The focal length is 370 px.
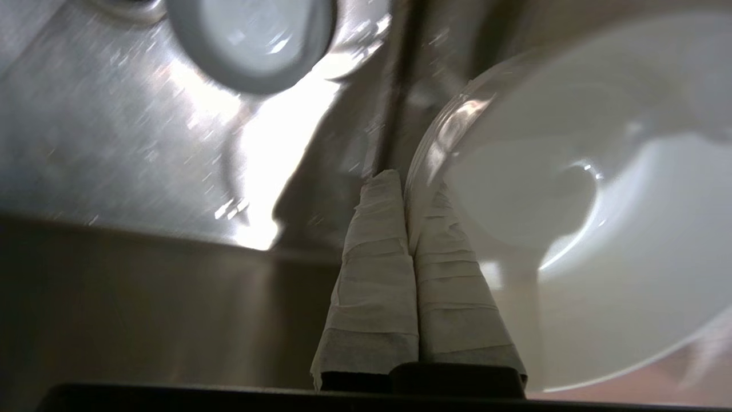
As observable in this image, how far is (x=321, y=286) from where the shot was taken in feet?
1.385

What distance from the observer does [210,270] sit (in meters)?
0.405

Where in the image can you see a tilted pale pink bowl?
(600, 229)

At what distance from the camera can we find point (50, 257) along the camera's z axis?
1.244 feet

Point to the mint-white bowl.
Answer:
(251, 40)

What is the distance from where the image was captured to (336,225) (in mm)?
430
